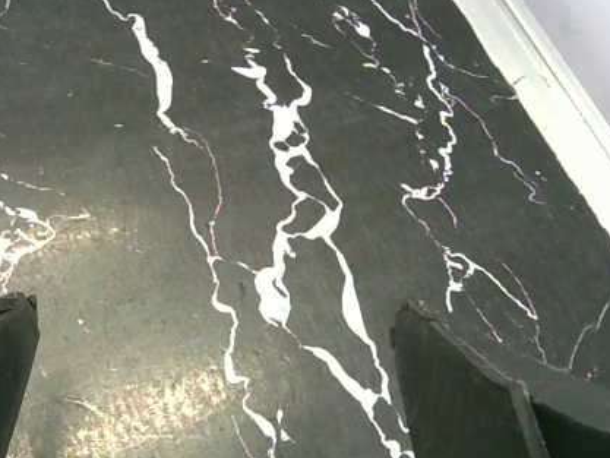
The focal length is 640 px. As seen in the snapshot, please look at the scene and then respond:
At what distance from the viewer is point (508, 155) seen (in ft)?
0.897

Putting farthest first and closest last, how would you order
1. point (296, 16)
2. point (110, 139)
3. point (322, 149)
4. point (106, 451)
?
point (296, 16)
point (322, 149)
point (110, 139)
point (106, 451)

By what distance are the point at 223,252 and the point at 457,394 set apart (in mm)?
126

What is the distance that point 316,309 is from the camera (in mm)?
221

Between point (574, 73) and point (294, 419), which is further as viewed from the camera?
point (574, 73)

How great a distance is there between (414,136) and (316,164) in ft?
0.150

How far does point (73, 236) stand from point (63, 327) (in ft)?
0.104

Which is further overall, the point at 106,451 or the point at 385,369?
the point at 385,369

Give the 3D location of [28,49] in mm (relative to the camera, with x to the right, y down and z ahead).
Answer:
(-106, -69, 235)

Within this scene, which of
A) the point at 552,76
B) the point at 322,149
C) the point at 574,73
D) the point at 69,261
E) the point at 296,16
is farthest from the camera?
the point at 574,73

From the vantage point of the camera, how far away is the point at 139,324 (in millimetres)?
202

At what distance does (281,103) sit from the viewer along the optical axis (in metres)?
0.254

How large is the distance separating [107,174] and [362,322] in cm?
10.4

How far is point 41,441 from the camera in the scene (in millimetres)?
180

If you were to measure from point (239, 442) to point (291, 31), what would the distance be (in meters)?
0.169

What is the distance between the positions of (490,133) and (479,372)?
195 millimetres

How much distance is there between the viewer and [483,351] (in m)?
0.109

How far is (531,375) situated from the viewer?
98mm

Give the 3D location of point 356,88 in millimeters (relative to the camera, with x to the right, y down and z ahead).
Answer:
(21, -58, 268)

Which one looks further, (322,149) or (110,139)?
(322,149)

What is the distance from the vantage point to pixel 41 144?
8.64 inches

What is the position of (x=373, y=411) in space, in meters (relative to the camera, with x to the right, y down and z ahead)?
(0.022, 0.060, 0.211)

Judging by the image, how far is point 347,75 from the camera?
269 mm
